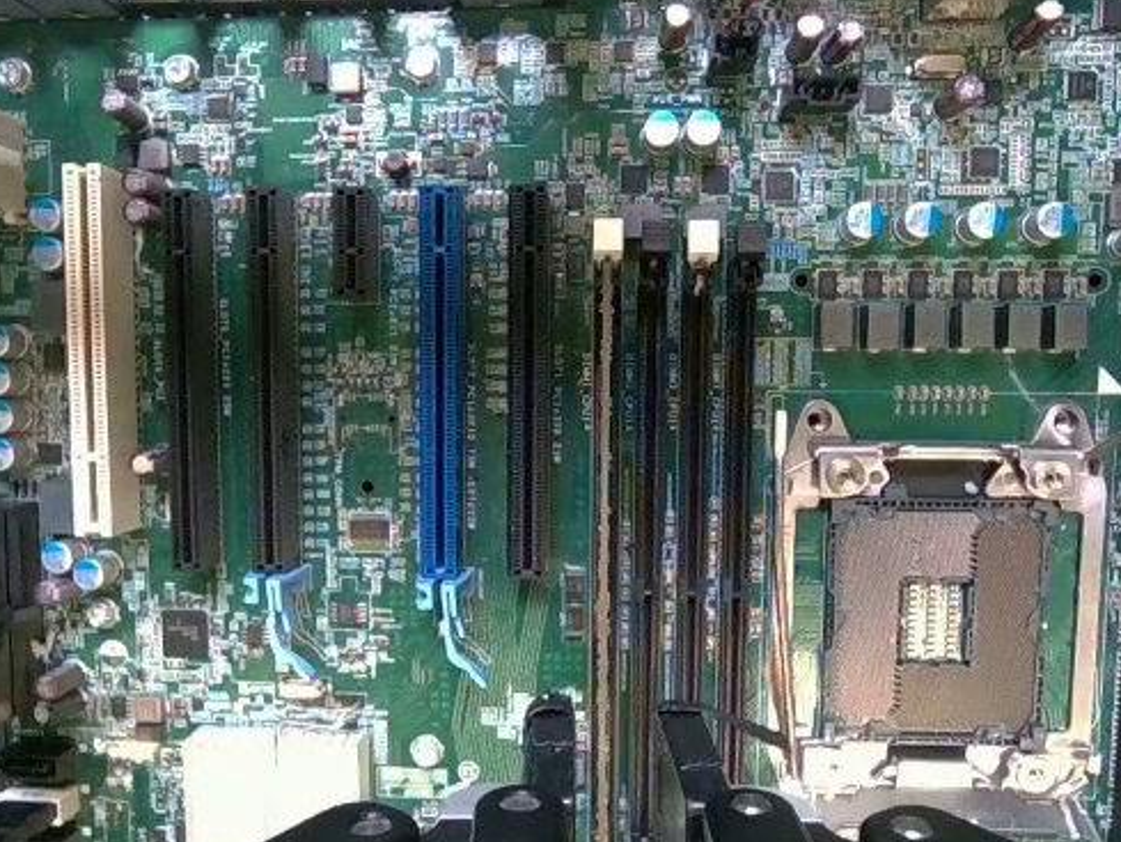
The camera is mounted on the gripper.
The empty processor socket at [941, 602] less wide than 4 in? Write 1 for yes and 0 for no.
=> 1
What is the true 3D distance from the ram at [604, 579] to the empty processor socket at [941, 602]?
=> 3 in
